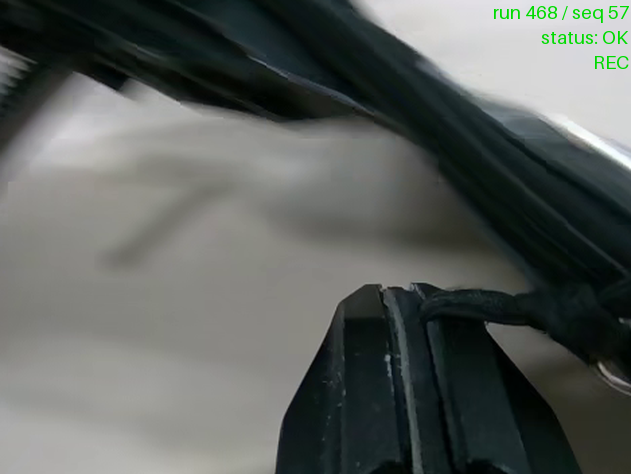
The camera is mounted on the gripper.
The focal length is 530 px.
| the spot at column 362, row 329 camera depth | 0.073 m |
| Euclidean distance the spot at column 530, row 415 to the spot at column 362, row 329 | 0.024 m |
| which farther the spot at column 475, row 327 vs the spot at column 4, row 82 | the spot at column 4, row 82 |
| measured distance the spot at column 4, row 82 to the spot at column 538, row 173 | 0.105 m |
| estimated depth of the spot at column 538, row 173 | 0.078 m |
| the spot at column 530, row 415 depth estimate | 0.062 m |
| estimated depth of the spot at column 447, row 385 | 0.063 m |
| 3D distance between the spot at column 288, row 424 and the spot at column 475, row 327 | 0.028 m |
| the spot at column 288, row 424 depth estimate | 0.064 m |
